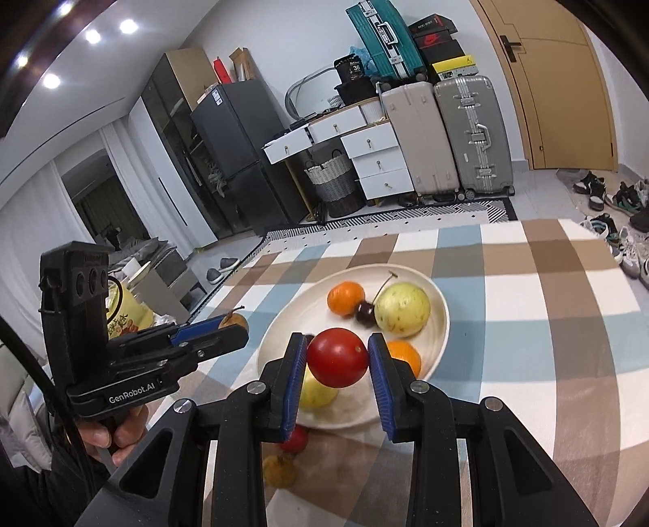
[request] From the surface at (229, 97), how far is the surface at (223, 204) in metres? Roughly is fine.
[reply] About 1.3 meters
[request] From the surface at (514, 333), how far is the surface at (375, 238) in metres? Roughly is fine.
[reply] About 0.3 meters
[request] From the surface at (165, 195), how far is the surface at (452, 143) in metres? Roughly is fine.
[reply] About 3.5 meters
[request] Checking: how far is the surface at (514, 333) from my camera right now in metres? Roughly is fine.
[reply] About 0.2 meters
[request] How far away does the surface at (452, 143) sit from the point where this was shot in metres? Roughly is fine.
[reply] About 1.2 meters
[request] How far is the surface at (165, 195) from me, looking through this camera in metres? Roughly is fine.
[reply] About 2.8 meters
[request] Find the distance between the surface at (375, 238) and the camera. Use metres. Roughly is fine.
[reply] About 0.4 meters
[request] Is the distance from the camera to the surface at (223, 204) greater than the distance to the surface at (185, 281)? Write 1 for yes and 0 for no.
[reply] 1
